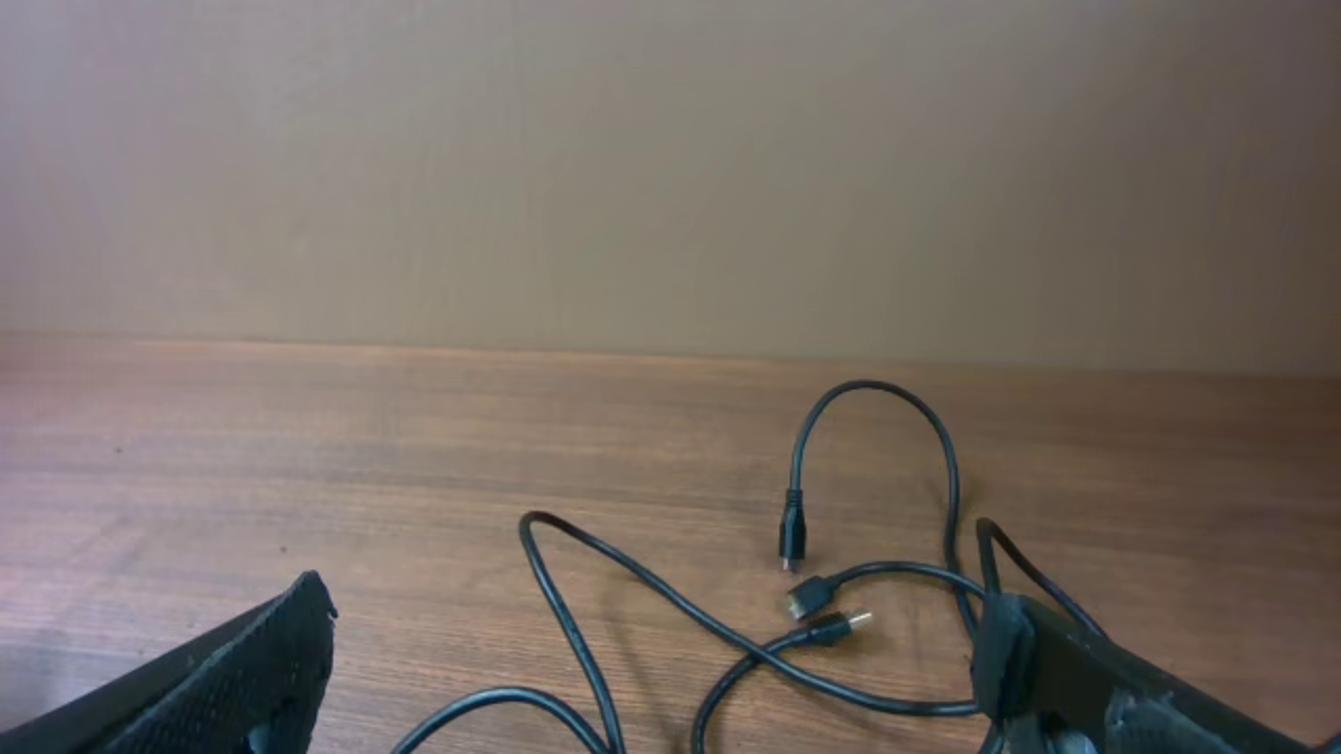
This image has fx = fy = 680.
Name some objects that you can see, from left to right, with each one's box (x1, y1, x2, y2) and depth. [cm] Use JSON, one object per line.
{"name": "black cable", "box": [392, 687, 610, 754], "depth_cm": 28.6}
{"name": "black cable", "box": [976, 517, 1106, 639], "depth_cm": 39.7}

